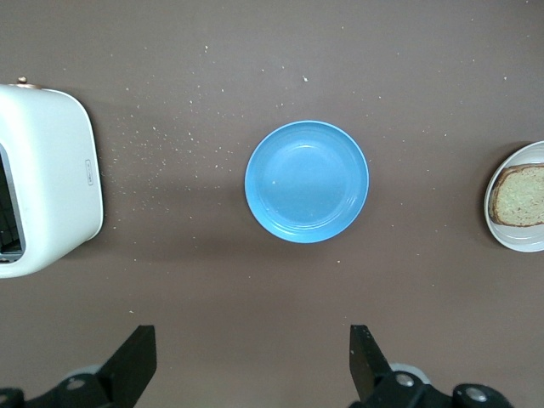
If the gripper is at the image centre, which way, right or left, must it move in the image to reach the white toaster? Left
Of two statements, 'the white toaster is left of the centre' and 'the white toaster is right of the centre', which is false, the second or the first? The second
